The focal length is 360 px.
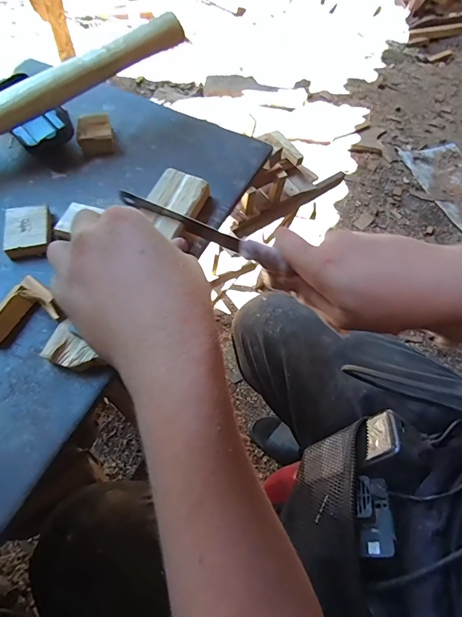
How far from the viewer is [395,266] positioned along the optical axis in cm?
24.4

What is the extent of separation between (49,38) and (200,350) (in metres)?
1.834

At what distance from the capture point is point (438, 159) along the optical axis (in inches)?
64.42

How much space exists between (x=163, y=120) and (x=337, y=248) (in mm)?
253

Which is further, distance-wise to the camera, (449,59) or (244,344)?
(449,59)

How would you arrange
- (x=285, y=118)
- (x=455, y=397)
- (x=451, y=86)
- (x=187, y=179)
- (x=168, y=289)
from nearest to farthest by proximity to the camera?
(x=168, y=289) → (x=187, y=179) → (x=455, y=397) → (x=285, y=118) → (x=451, y=86)

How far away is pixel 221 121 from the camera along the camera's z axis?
1681 millimetres

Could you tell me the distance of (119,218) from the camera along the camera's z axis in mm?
208

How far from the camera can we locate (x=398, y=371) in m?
0.447

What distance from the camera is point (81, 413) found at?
240mm

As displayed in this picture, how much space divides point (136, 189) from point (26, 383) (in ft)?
0.640

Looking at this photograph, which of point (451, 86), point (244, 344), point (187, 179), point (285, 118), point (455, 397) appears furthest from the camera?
point (451, 86)

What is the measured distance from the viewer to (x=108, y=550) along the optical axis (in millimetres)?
380

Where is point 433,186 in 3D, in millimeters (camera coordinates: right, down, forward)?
(871, -523, 1548)

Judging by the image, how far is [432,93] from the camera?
1.904m

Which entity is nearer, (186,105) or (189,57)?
(186,105)

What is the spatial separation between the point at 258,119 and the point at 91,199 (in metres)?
1.526

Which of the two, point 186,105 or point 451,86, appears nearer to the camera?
point 186,105

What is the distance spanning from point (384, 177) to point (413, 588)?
5.152 feet

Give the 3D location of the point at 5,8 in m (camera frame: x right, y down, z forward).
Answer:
(-1.270, -1.686, 2.024)

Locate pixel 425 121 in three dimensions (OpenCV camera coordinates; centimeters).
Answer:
(95.9, -91.8, 177.0)

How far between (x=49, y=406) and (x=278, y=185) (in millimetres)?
673

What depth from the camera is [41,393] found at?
0.243m
